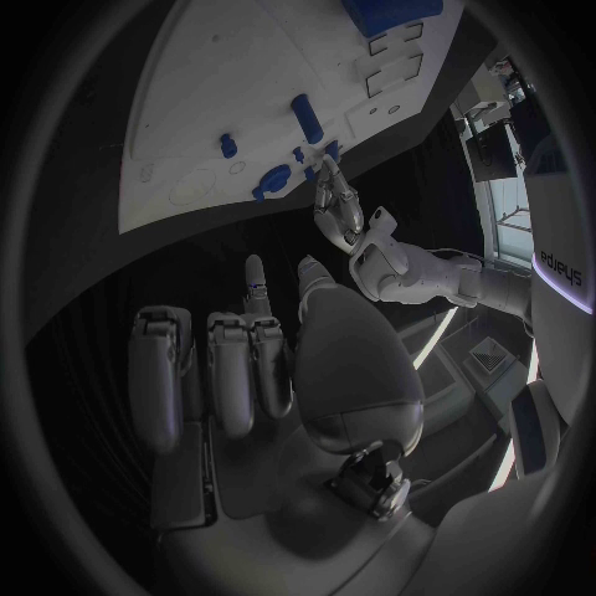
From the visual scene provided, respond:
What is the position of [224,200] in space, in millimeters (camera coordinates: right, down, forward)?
(-131, -148, 285)

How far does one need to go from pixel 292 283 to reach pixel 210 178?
2.913 feet

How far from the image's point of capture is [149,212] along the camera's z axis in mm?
165

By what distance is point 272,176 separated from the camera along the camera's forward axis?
11.03 inches

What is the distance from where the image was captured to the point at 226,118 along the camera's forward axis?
10.7cm

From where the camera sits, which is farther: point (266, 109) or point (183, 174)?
point (183, 174)

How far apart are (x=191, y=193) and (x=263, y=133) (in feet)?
0.402

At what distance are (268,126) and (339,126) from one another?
15.1 centimetres

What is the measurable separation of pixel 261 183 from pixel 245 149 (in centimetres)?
13.0

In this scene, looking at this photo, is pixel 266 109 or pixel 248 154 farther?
pixel 248 154

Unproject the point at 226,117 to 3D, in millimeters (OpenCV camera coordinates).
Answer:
(-56, -123, 105)

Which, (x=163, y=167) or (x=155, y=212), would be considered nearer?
(x=163, y=167)

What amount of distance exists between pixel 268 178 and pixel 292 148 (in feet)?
0.214

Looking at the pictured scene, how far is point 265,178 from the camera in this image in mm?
284

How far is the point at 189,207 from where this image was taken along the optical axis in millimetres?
229

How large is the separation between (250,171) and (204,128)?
0.149 m

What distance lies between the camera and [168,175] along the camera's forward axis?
13.7cm

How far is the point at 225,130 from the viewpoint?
120mm

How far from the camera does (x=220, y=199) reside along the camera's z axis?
271mm

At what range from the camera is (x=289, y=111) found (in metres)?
0.137

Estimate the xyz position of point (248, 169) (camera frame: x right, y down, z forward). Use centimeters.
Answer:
(-6.9, -16.3, 23.3)
